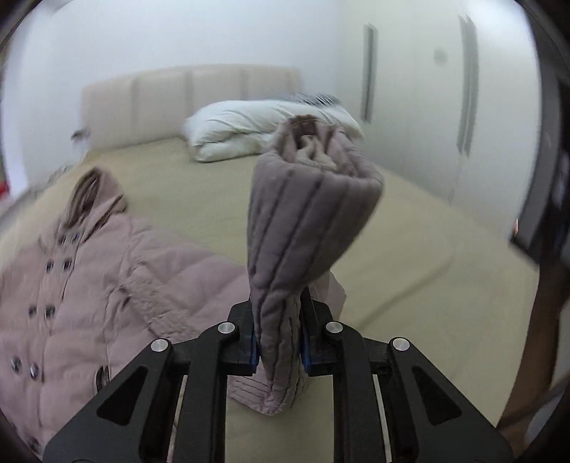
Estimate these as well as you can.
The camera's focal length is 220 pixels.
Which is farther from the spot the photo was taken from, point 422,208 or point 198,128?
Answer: Point 198,128.
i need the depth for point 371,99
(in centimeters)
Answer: 154.0 centimetres.
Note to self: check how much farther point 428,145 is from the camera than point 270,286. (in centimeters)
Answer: 112.0 centimetres.
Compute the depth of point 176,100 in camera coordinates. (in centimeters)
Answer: 130.4 centimetres.
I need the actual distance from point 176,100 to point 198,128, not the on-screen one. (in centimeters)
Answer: 86.5 centimetres.
